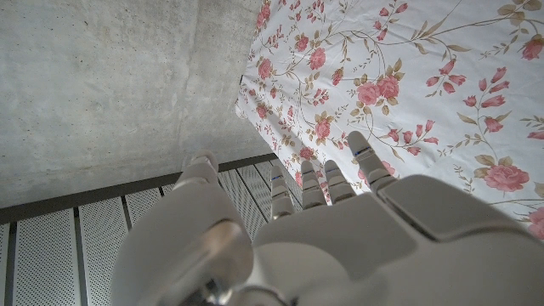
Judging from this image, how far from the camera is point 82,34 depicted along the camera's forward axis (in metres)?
0.639

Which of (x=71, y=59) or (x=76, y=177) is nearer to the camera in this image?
(x=71, y=59)

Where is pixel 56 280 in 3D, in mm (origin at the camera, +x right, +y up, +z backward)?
(-862, -438, -754)

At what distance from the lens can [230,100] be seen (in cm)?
116.0

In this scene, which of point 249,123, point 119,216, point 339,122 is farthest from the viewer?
point 249,123

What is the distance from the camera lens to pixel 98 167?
958 mm

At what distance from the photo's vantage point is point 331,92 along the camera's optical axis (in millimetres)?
578

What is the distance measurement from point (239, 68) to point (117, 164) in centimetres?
81.2

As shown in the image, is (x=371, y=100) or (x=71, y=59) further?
(x=71, y=59)

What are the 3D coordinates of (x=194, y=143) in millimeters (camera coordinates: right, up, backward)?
(-502, 108, -1217)

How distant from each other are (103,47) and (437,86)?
1036 mm

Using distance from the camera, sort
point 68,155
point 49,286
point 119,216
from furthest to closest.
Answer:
1. point 119,216
2. point 68,155
3. point 49,286

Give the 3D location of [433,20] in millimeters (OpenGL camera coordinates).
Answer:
(337, 270, -393)

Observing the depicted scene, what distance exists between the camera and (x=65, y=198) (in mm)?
934

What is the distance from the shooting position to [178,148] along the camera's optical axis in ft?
3.854

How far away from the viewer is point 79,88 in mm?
724

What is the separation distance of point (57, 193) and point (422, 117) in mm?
1490

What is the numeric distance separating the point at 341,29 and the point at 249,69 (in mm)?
462

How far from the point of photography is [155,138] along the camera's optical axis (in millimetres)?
1038

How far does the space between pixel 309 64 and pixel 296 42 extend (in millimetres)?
105

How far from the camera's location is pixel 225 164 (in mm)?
1523

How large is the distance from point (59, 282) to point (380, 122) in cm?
127.8
